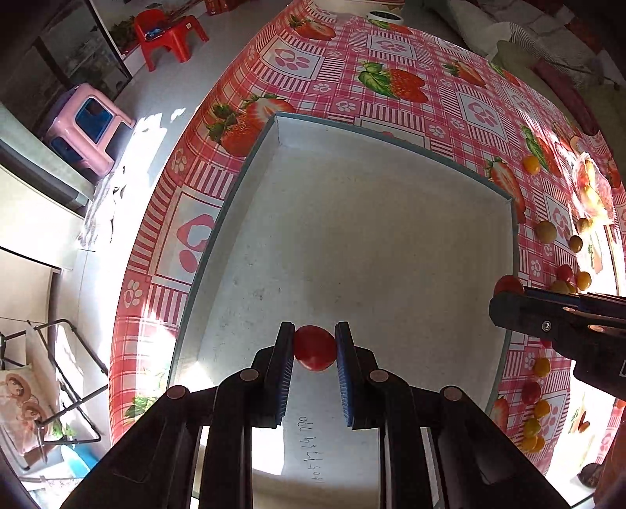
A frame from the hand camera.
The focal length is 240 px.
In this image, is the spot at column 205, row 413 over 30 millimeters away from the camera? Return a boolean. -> true
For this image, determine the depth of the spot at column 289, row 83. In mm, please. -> 202
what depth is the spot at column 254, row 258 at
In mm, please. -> 162
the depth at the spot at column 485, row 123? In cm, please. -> 20
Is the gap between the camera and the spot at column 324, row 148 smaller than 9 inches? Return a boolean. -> true
